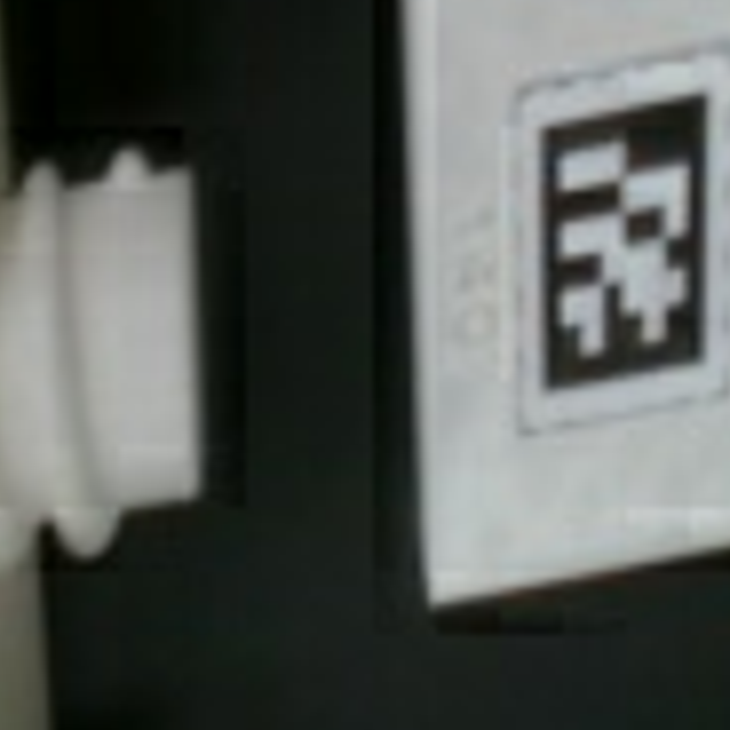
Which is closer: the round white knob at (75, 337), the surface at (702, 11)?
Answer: round white knob at (75, 337)
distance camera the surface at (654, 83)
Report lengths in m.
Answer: 0.154
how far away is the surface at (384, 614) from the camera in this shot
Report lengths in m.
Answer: 0.179
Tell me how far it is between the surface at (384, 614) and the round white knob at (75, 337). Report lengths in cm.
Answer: 6.6
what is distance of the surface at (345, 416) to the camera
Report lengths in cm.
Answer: 17.2
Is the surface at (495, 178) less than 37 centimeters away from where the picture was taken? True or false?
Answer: true
